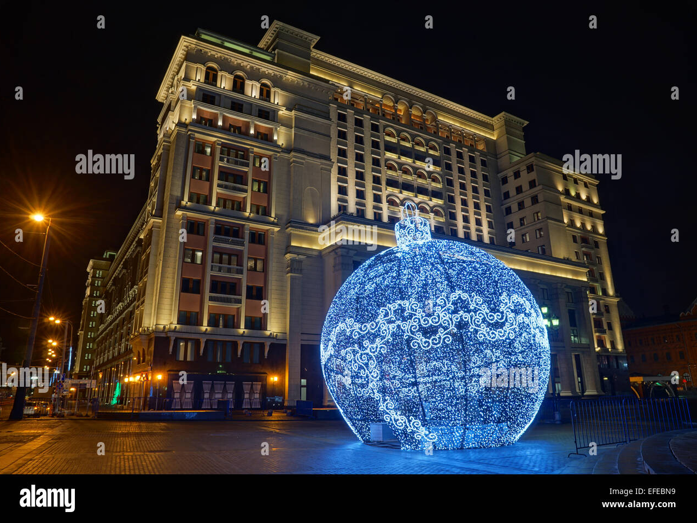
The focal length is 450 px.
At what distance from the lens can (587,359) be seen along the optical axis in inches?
2132

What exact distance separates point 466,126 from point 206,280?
47.7 metres

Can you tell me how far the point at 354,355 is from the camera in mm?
11813

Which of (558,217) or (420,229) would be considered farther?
(558,217)

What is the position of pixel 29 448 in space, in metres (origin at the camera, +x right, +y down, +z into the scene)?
(-8.50, 4.98, 11.92)

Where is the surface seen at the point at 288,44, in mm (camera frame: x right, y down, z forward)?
(-7027, -25385, 52269)

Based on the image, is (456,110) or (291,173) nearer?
(291,173)

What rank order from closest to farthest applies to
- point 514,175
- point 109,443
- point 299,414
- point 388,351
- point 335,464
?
point 335,464 → point 388,351 → point 109,443 → point 299,414 → point 514,175

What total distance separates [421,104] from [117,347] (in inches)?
1999

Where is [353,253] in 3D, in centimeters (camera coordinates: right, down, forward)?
(45, -73, 4113)

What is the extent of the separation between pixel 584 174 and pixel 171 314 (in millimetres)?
62936

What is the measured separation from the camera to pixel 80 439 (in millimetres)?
14390

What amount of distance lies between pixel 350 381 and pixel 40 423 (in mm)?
19389

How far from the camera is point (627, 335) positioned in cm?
7922

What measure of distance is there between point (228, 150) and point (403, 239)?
3427cm

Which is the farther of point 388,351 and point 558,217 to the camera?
point 558,217

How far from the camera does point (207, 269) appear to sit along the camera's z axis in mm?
38540

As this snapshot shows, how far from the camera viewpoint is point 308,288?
138ft

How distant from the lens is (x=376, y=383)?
1124cm

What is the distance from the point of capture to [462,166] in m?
64.2

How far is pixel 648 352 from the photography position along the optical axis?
74655 mm

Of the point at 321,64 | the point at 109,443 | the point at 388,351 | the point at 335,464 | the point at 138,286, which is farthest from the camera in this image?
the point at 321,64
